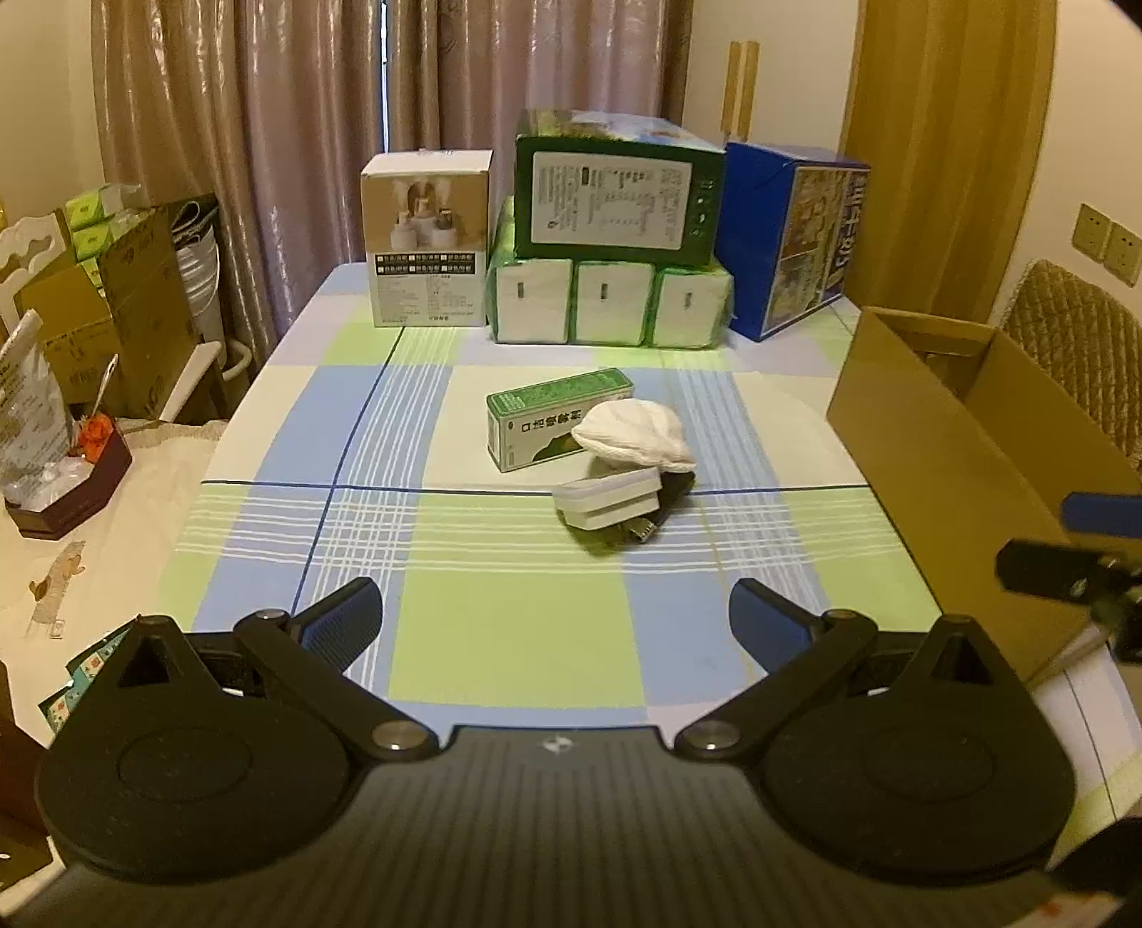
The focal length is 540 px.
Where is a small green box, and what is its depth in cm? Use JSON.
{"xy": [533, 420], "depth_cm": 39.5}
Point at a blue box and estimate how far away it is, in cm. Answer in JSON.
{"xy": [791, 204], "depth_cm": 48.7}
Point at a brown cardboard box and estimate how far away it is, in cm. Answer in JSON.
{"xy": [969, 446], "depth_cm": 29.3}
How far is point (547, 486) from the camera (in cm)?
41.1
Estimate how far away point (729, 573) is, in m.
0.356
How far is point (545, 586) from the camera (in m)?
0.343
